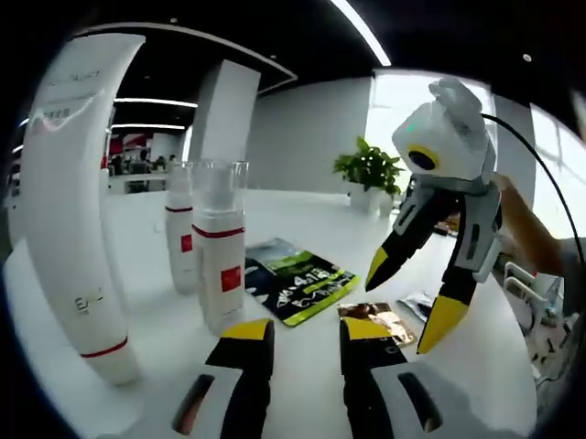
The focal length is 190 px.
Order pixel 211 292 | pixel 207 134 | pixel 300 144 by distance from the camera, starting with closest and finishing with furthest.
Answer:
pixel 211 292
pixel 207 134
pixel 300 144

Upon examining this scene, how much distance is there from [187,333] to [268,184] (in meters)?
3.369

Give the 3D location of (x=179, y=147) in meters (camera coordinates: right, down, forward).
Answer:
(-3.541, -2.404, 4.367)

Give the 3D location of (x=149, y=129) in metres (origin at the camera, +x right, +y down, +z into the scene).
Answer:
(-4.169, -2.787, 3.499)

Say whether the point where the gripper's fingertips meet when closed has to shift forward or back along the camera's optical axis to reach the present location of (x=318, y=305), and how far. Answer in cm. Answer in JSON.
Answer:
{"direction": "forward", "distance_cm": 5.1}

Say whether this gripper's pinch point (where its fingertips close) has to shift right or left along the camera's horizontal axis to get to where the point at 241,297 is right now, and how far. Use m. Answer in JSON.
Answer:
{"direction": "left", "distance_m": 0.039}

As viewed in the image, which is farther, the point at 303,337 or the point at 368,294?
the point at 368,294

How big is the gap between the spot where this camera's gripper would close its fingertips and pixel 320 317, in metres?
0.049

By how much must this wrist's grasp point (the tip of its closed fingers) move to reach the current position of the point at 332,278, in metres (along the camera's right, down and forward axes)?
(0.039, 0.006, 0.101)

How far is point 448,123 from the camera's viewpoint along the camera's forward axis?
84mm

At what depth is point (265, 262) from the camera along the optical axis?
0.784 ft

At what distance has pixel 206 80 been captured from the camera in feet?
6.873

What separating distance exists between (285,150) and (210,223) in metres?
3.208

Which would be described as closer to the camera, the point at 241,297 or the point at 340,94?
the point at 241,297

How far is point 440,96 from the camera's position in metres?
0.081

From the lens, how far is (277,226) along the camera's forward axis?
42.5cm

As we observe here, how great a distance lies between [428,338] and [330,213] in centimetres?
59.0

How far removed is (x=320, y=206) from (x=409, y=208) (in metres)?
0.639

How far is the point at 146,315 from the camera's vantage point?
11.2 cm

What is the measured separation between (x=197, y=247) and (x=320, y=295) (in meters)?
0.132

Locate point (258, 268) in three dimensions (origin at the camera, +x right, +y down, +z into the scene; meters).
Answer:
(-0.052, 0.044, 0.224)

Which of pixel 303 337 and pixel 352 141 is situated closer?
pixel 303 337

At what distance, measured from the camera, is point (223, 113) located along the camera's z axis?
218.0 centimetres

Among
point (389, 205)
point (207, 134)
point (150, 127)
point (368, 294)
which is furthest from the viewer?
point (150, 127)

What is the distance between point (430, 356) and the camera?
0.112 metres

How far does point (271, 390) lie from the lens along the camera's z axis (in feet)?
0.279

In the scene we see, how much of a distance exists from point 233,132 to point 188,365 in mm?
2914
